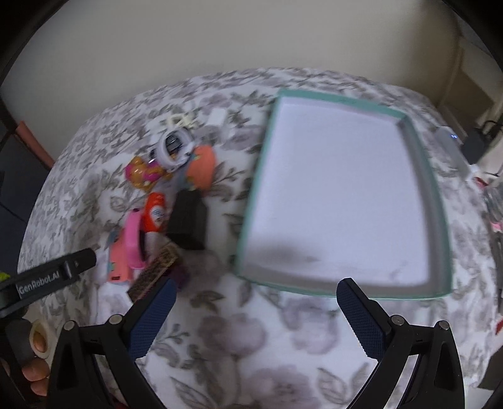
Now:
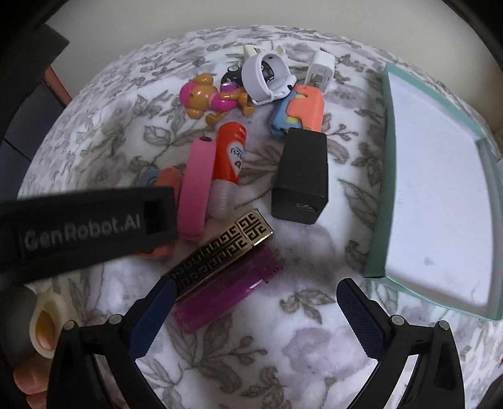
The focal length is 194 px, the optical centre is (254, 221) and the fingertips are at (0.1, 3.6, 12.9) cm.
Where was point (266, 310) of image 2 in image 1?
[184, 306]
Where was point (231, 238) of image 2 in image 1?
[157, 264]
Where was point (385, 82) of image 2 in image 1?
[273, 113]
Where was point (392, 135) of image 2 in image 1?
[259, 167]
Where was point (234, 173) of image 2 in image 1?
[156, 226]
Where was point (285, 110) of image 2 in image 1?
[186, 173]
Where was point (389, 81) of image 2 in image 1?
[281, 108]
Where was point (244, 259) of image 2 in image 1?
[166, 275]
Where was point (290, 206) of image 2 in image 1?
[181, 241]
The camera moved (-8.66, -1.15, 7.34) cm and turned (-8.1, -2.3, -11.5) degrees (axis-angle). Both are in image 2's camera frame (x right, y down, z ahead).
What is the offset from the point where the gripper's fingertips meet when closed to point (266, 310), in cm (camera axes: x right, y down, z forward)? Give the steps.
Match in image 1: (184, 306)
Lens distortion: too large to triangulate
Depth by eye ≈ 11.6 cm
Right of the camera ≈ 0.8 cm
Down from the camera ≈ 5.7 cm
From the fingertips = (right, down, depth) − fingertips = (0.8, 5.7, 11.6) − (0.1, 3.6, 12.9) = (0.7, 2.1, -1.3) cm
Would closing now pinch that exact spot? maybe
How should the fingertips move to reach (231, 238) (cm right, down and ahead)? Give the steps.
Match in image 1: (157, 264)
Lens distortion: too large to triangulate
Depth by eye ≈ 11.8 cm
Right of the camera = (x − centre x) × depth ÷ focal length = (231 − 254) × 11.8 ÷ 194 = -1.4 cm
Down from the camera = (y − centre y) × depth ÷ focal length = (238 − 221) × 11.8 ÷ 194 = 1.0 cm
From the fingertips = (right, down, depth) − fingertips = (-1.4, 1.0, 11.8) − (0.1, 3.6, 12.9) = (-1.5, -2.6, -1.1) cm
Would closing now pinch that exact spot? no
